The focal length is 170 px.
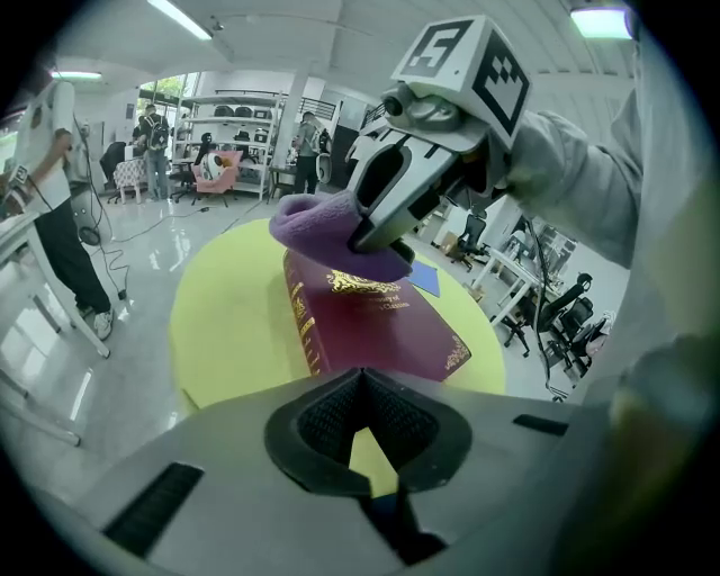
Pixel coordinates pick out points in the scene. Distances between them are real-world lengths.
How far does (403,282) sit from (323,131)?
3.379 meters

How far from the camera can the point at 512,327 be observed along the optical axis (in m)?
1.992

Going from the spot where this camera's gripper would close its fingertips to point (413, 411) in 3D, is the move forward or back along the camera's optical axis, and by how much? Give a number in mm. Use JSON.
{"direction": "back", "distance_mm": 50}

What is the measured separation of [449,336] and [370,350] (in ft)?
0.329

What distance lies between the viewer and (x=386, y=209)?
0.374 feet

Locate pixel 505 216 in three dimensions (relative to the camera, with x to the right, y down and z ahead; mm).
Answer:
(4612, -2180, 4168)

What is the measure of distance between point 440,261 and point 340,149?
4.179m

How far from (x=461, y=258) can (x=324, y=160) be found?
3848 mm

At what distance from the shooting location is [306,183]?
2.860 metres

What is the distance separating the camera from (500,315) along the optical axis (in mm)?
1747

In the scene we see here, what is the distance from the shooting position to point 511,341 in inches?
76.65

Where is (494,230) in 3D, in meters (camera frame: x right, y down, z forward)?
(4.316, -1.777, 4.464)

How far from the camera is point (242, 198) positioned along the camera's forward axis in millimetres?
2828

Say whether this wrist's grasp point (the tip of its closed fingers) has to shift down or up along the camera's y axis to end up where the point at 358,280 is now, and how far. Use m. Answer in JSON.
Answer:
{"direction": "up", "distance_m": 0.059}

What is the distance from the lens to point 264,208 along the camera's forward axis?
8.856 feet

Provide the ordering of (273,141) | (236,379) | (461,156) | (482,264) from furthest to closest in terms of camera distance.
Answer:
(482,264) → (273,141) → (236,379) → (461,156)

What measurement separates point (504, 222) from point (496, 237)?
57.6cm

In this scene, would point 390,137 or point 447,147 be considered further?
point 390,137

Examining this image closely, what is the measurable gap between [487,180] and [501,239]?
6.562 m

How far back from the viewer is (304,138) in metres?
2.310

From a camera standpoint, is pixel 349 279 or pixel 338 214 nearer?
pixel 338 214

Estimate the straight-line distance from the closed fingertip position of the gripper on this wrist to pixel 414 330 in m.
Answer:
0.075

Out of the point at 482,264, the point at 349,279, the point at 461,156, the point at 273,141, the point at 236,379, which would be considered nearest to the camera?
the point at 461,156

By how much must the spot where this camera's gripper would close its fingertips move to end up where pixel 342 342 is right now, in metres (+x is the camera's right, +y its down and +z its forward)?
(-0.023, -0.005, 0.029)

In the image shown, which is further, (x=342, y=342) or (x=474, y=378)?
(x=474, y=378)

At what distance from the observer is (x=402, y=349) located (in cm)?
14.7

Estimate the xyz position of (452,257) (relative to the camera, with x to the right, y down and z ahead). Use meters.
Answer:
(2.422, -0.738, 4.069)
